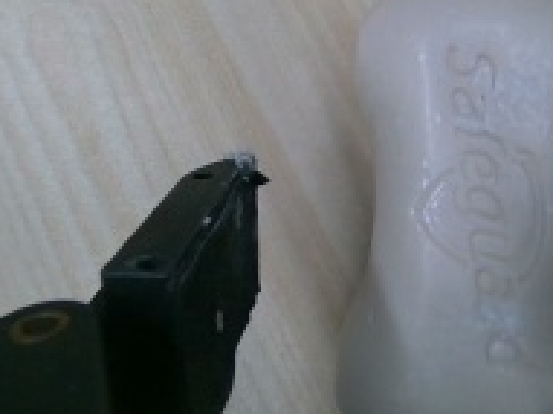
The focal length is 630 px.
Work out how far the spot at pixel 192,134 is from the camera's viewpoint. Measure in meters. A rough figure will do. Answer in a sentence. The camera is 0.14 meters from the spot at pixel 192,134.
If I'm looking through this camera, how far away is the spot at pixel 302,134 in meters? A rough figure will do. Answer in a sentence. I'd say 0.14 meters.
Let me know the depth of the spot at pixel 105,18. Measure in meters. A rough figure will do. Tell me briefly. Looks like 0.15 meters.
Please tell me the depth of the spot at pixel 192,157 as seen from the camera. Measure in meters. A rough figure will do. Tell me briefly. Approximately 0.14 meters.
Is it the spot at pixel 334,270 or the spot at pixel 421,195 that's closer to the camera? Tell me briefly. Going with the spot at pixel 421,195.
